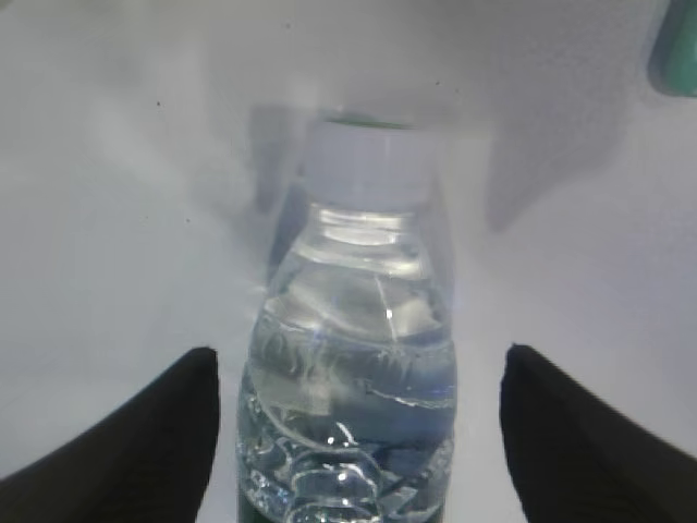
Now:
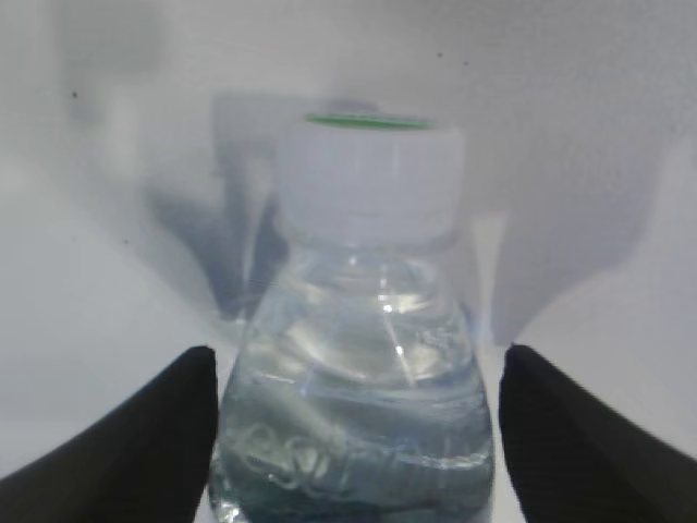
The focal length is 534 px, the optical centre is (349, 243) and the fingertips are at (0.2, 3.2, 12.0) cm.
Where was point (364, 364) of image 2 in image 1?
[360, 319]
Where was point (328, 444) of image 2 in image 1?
[331, 390]
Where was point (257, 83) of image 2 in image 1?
[288, 98]
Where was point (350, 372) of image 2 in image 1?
[349, 325]
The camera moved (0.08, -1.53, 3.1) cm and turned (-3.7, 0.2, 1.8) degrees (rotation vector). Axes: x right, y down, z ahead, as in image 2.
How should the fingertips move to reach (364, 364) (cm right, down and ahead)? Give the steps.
Same point in image 1: (360, 319)
Lens distortion: small
Without the rotation = (360, 319) rotated by (3.7, -0.2, -1.8) degrees = (360, 284)
Shift in y = 284 - 364 = -80 px
Pixels from centre = 284 - 243 = 41 px
Depth = (focal length × move down - pixels from centre × move ahead) / shift = (534 × (-1.53) - 41 × 3.1) / (-80) = (-817.02 - 127.1) / (-80) = -944.12 / (-80) = 11.8 cm
Right of the camera = (x - centre x) × depth / focal length = (364 - 349) × 11.8 / 534 = 0.3 cm
Down from the camera = (y - centre y) × depth / focal length = (364 - 243) × 11.8 / 534 = 2.7 cm
Offset = (right, down, depth) - fingertips = (0.3, 2.7, 11.8) - (0.2, 3.2, 12.0) = (0.1, -0.5, -0.2) cm
Is that point where the fingertips would close? yes
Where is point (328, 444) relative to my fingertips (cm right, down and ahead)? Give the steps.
Same point in image 1: (331, 390)
Lens distortion: small
Without the rotation = (331, 390) rotated by (3.7, -0.2, -1.8) degrees = (333, 354)
Shift in y = 354 - 444 = -90 px
Pixels from centre = 354 - 243 = 111 px
Depth = (focal length × move down - pixels from centre × move ahead) / shift = (534 × (-1.53) - 111 × 3.1) / (-90) = (-817.02 - 344.1) / (-90) = -1161.12 / (-90) = 12.9 cm
Right of the camera = (x - centre x) × depth / focal length = (328 - 349) × 12.9 / 534 = -0.5 cm
Down from the camera = (y - centre y) × depth / focal length = (444 - 243) × 12.9 / 534 = 4.9 cm
Offset = (right, down, depth) - fingertips = (-0.5, 4.9, 12.9) - (0.2, 3.2, 12.0) = (-0.7, 1.7, 0.9) cm
Is that point where the fingertips would close? no
